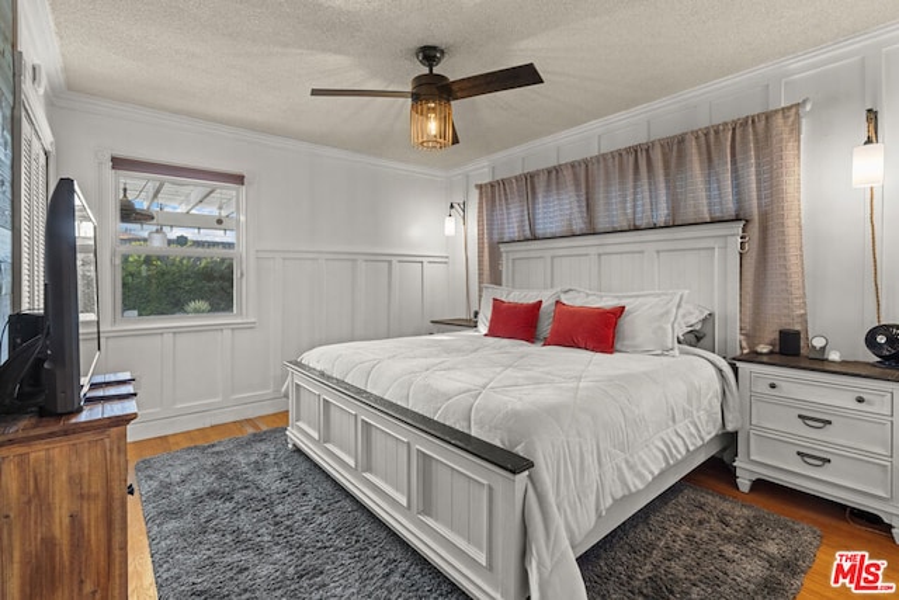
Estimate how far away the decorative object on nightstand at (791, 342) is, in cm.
259.4
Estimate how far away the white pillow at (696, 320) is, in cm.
302.0
